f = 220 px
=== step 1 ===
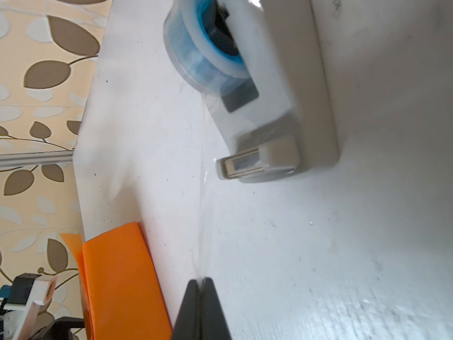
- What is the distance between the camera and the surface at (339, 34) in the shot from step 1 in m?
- Roughly 0.112 meters.
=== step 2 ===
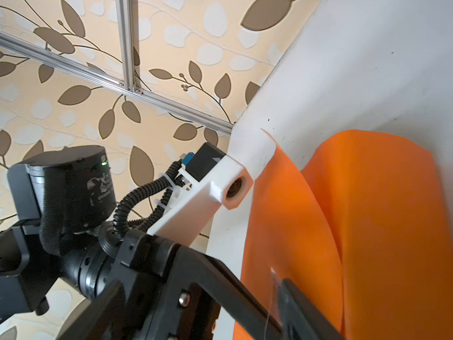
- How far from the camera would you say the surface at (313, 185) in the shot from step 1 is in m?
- 0.131 meters, roughly.
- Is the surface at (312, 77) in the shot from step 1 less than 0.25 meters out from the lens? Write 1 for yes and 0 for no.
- 1
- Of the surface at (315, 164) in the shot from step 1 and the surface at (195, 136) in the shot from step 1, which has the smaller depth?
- That would be the surface at (315, 164) in the shot from step 1.
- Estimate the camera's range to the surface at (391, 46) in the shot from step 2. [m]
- It's about 0.243 meters away.
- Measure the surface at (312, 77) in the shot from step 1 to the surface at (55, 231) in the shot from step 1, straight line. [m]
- About 0.910 meters, straight-line.
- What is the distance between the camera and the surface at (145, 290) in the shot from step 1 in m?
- It's roughly 0.275 meters from the lens.
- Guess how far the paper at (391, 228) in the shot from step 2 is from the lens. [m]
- The depth is 0.132 meters.
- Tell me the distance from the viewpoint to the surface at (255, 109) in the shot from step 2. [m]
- Depth: 0.634 meters.
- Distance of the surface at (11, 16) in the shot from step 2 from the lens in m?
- It's about 0.622 meters away.
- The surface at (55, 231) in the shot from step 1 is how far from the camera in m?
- It's 0.712 meters away.
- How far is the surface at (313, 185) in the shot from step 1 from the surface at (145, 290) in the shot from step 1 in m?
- Roughly 0.249 meters in a straight line.
